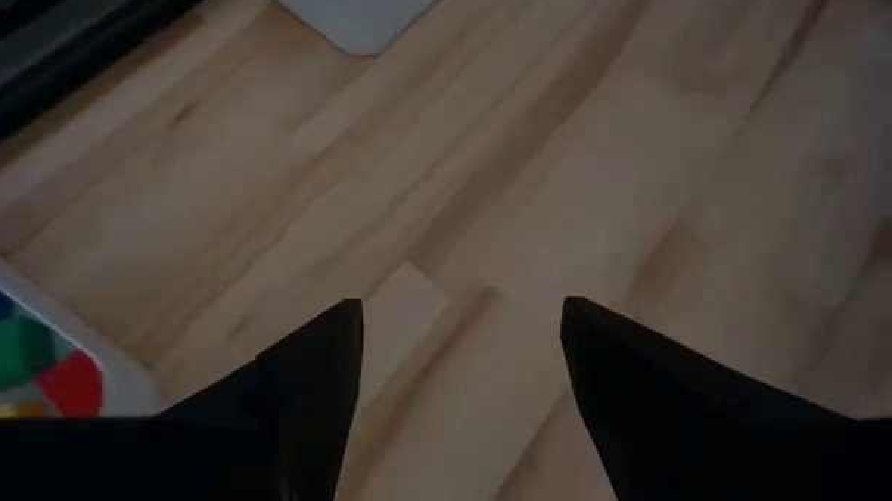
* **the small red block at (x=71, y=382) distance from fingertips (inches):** 8.6
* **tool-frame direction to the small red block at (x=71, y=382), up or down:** down
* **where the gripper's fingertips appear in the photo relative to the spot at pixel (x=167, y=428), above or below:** above
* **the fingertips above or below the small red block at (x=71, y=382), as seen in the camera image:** above
